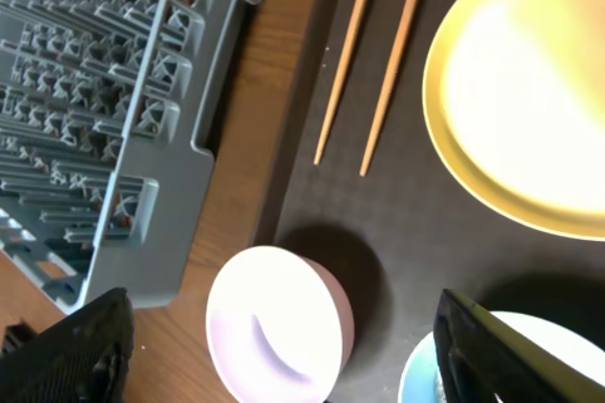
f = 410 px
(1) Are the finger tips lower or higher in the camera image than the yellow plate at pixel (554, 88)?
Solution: lower
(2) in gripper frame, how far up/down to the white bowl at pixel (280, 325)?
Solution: down by 18.1 centimetres
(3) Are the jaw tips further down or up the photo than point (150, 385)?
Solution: up
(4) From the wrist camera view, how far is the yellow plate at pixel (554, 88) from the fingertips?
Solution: 24.2 centimetres
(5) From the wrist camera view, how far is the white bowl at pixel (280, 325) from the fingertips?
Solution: 25.6 centimetres
